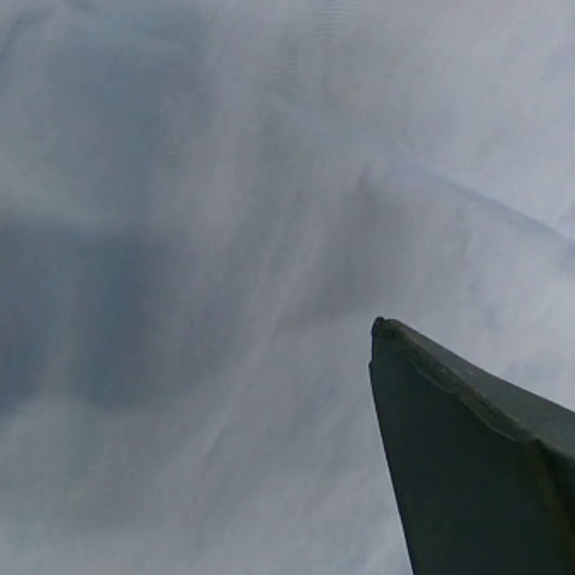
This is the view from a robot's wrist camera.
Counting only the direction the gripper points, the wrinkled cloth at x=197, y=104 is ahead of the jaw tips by 60mm.
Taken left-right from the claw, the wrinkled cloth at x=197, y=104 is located 3mm right.
